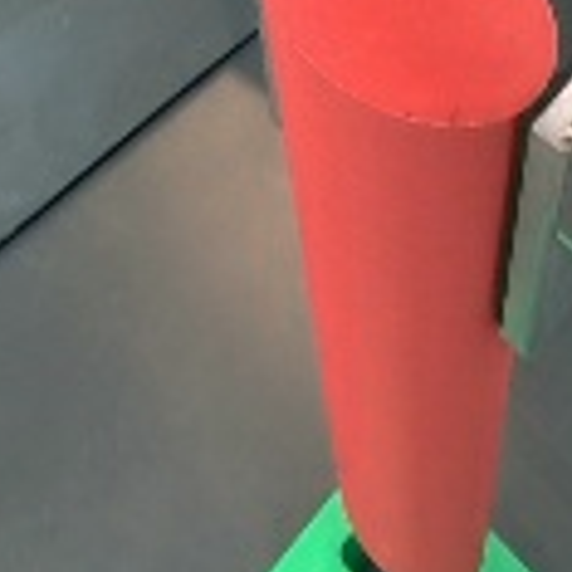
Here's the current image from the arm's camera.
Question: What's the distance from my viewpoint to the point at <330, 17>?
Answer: 11.8 centimetres

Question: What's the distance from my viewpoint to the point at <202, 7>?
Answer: 58.3 centimetres

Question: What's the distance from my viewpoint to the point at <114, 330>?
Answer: 48.1 centimetres

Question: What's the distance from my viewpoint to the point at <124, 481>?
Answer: 43.1 centimetres

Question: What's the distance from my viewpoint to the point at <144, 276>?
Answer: 49.9 centimetres

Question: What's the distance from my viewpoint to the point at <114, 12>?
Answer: 55.4 centimetres

